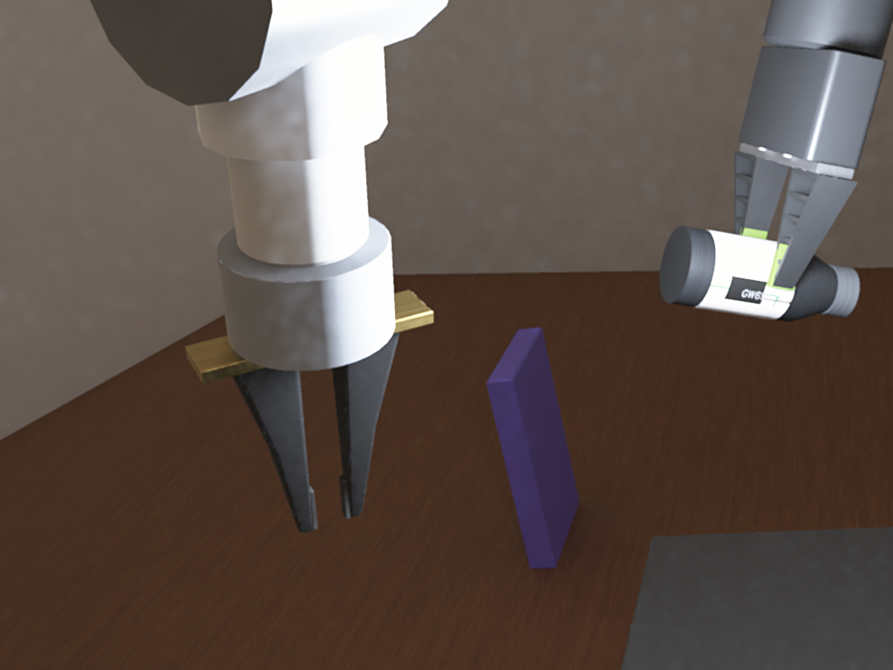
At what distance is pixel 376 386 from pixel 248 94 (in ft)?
0.509

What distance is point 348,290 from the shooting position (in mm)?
444

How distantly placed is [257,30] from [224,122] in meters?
0.058

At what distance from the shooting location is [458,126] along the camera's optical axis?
151.21 inches

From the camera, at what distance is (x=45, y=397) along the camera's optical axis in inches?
145.60

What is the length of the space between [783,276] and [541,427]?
1.552 meters

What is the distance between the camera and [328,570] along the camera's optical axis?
235.7cm

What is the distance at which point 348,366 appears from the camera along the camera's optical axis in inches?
19.41

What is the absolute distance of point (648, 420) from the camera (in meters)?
2.665

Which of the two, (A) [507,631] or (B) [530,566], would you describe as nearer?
(A) [507,631]

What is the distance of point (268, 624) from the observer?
87.42 inches

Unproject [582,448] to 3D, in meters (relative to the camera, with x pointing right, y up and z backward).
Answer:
(0.310, -0.260, -2.606)

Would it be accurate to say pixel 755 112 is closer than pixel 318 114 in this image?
No

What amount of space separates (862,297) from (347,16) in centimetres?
290.3

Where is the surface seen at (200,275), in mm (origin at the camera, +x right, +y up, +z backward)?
(-909, 220, -4207)

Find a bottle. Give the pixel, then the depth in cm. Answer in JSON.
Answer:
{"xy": [744, 278], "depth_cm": 64.5}

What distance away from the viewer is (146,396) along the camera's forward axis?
363.7 centimetres

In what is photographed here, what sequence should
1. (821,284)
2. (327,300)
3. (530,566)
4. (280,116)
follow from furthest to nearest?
(530,566) → (821,284) → (327,300) → (280,116)
